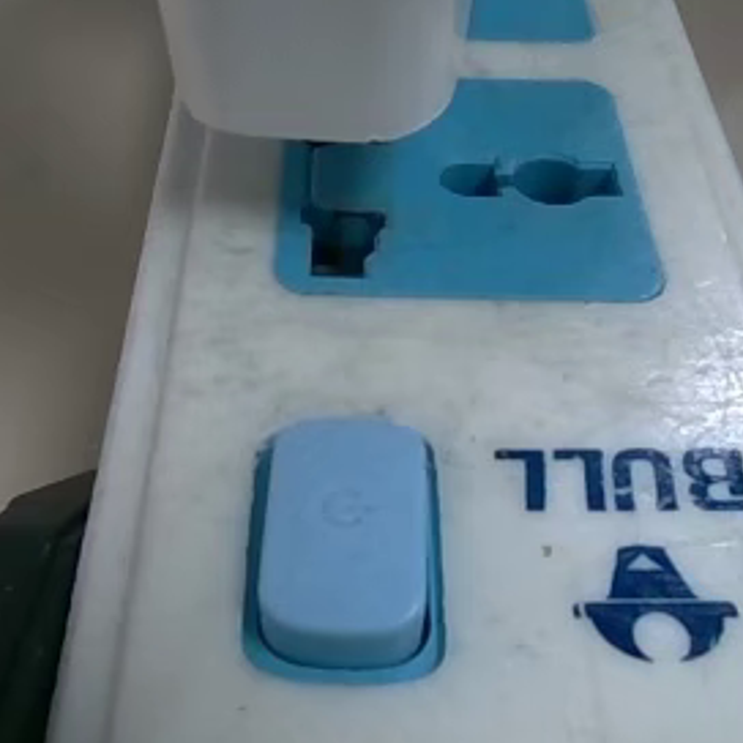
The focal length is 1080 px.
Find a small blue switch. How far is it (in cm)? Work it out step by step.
Pixel: (348, 520)
Opposite edges: (260, 543), (430, 543)
Apparent size = 430 - 260 = 170 px
True size ~ 1.1 cm
Distance from the camera = focal length * true size / apparent size = 1080 * 1.1 / 170 = 7.0 cm
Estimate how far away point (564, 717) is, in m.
0.067
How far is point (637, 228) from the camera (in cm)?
9.9
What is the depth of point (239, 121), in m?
0.092
